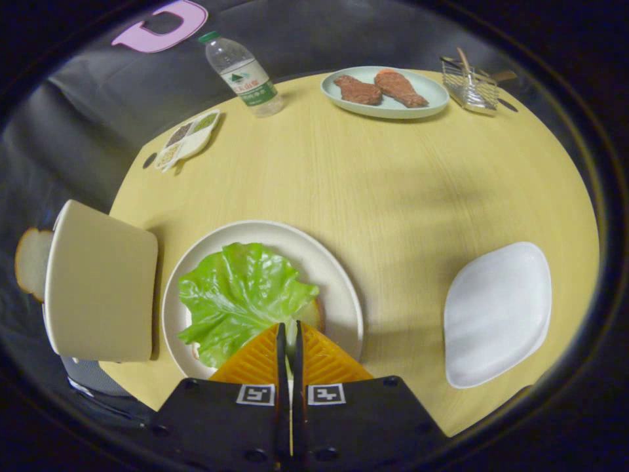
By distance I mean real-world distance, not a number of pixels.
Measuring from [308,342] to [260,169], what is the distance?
237mm

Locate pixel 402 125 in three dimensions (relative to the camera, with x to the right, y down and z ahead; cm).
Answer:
(12.4, -17.3, 24.1)

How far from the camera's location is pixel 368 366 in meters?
0.143

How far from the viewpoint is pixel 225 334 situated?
0.562ft

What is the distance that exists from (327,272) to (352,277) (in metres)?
0.023

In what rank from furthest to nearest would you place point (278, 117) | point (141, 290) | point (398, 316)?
point (278, 117)
point (141, 290)
point (398, 316)

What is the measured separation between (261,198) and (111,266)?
21.4cm

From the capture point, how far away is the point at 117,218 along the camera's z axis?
35.7 centimetres

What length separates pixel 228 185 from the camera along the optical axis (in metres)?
0.266

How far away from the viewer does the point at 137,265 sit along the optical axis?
0.211 metres

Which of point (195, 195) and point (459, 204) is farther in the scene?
point (195, 195)

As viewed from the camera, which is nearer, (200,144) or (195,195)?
(195,195)

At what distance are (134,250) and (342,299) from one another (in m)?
0.264

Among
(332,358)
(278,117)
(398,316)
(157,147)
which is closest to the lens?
(332,358)

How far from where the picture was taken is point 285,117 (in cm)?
30.9

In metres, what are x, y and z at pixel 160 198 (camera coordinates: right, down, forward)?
(-0.272, -0.080, 0.309)

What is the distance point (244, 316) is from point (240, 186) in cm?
18.1

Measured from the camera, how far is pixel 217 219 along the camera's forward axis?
0.246 m

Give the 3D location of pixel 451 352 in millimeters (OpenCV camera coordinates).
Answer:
(112, 102, 119)

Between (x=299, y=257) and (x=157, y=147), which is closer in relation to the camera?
(x=299, y=257)

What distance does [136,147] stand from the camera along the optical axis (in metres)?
0.497

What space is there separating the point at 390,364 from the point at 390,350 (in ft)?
0.048

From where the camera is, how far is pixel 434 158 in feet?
0.683
